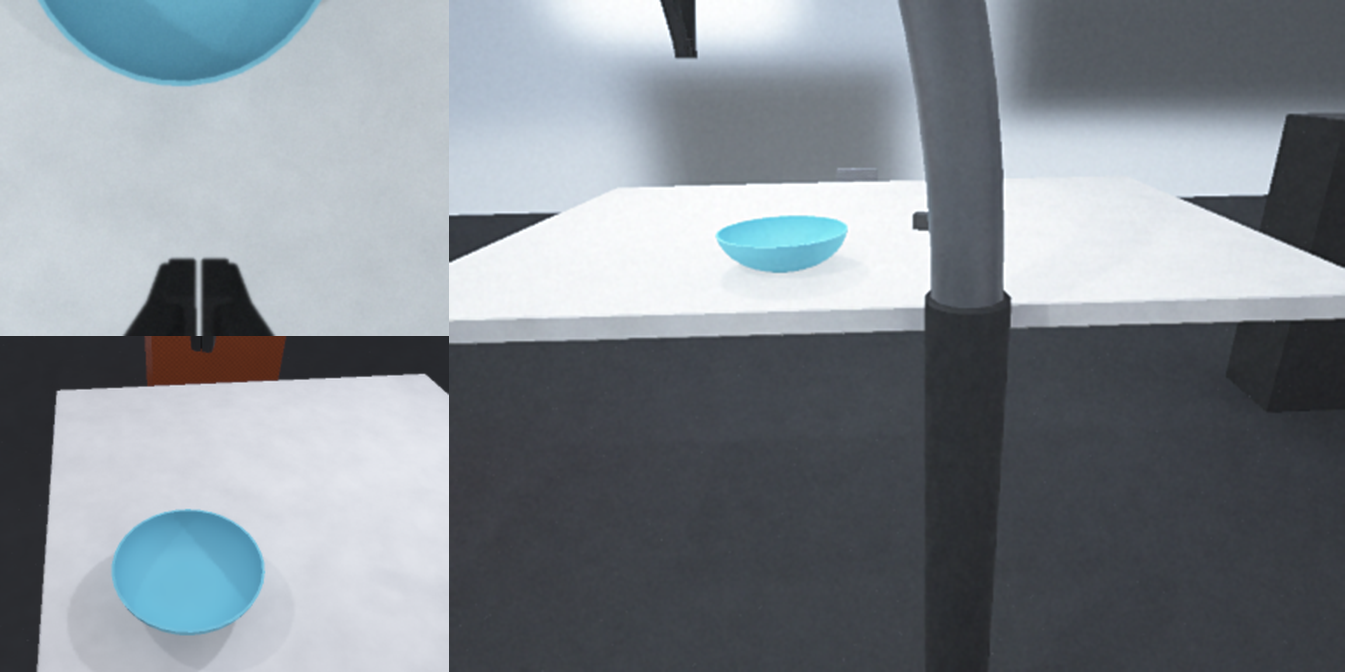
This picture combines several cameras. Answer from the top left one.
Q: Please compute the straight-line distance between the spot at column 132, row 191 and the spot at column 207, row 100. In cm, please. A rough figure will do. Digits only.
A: 8
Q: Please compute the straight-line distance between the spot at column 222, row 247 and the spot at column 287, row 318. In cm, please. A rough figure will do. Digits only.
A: 7
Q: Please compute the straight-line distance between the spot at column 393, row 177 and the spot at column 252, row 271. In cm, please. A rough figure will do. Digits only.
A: 11
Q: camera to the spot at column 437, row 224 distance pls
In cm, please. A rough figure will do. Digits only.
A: 42
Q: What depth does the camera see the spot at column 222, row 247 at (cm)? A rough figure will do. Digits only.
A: 42
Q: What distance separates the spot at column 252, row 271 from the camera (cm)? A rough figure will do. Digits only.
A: 43
